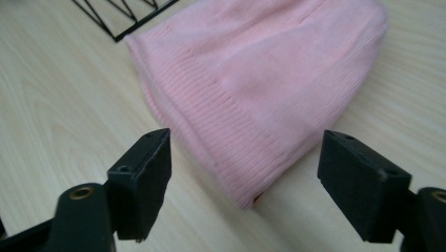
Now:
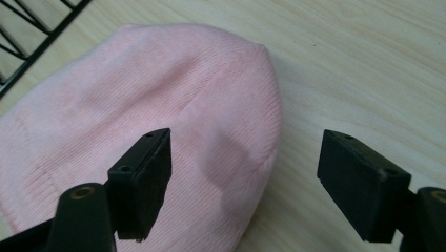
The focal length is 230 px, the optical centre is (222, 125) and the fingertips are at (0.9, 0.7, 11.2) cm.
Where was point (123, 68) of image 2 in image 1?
out of view
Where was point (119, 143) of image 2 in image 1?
[248, 43]
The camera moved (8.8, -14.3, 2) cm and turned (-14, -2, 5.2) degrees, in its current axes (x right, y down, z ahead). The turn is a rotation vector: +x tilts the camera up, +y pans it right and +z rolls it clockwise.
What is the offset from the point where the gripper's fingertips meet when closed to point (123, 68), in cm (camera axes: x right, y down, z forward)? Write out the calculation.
In image 1: out of view, so can't triangulate
Estimated depth ≈ 17.8 cm
Right of the camera = (x - centre x) × depth / focal length = (123 - 222) × 17.8 / 230 = -7.7 cm
Down from the camera = (y - centre y) × depth / focal length = (68 - 125) × 17.8 / 230 = -4.4 cm
Offset = (right, down, depth) - fingertips = (-7.7, -4.4, 17.8) - (0.9, 0.7, 11.2) = (-8.6, -5.1, 6.6) cm
Between the fingers? no
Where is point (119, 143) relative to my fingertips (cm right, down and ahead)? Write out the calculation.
In image 1: (248, 43)
Lens distortion: small
Corrected for the turn = (248, 43) rotated by (14, 2, -5.2) degrees = (249, -31)
Shift in y = -31 - 143 = -174 px
Pixels from centre = -31 - 125 = -156 px
Depth = (focal length × move down - pixels from centre × move ahead) / shift = (230 × (-14.3) - (-156) × 2) / (-174) = (-3289 - (-312)) / (-174) = -2977 / (-174) = 17.1 cm
Right of the camera = (x - centre x) × depth / focal length = (119 - 222) × 17.1 / 230 = -7.7 cm
Down from the camera = (y - centre y) × depth / focal length = (143 - 125) × 17.1 / 230 = 1.3 cm
Offset = (right, down, depth) - fingertips = (-7.7, 1.3, 17.1) - (0.9, 0.7, 11.2) = (-8.6, 0.6, 5.9) cm
Between the fingers? no
